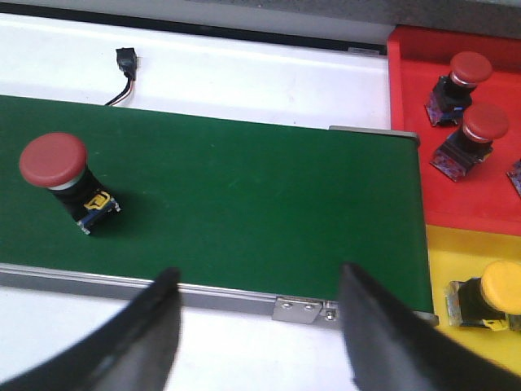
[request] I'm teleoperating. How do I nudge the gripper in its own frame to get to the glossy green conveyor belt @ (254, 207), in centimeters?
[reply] Move 0.7 cm left, 5.4 cm down and 18.8 cm forward.
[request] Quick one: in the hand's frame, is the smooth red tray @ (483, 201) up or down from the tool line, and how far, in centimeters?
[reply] The up/down move of the end effector in its own frame that lines it up with the smooth red tray @ (483, 201) is 8.1 cm down.
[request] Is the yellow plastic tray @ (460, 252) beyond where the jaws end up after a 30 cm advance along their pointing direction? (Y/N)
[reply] N.
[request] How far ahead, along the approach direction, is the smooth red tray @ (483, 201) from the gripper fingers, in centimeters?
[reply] Approx. 26.7 cm.
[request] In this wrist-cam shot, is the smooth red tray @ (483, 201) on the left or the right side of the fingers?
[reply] Right, as far as I can tell.
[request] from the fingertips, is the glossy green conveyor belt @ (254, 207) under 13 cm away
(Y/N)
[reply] N.
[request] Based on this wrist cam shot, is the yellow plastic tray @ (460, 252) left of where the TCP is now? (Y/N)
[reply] N.
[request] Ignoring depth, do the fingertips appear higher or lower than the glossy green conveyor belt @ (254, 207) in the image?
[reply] The fingertips are lower in the image.
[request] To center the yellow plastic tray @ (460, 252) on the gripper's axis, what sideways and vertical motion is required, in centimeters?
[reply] The alignment correction needed for the yellow plastic tray @ (460, 252) in the gripper's frame is 17.9 cm right and 11.4 cm down.
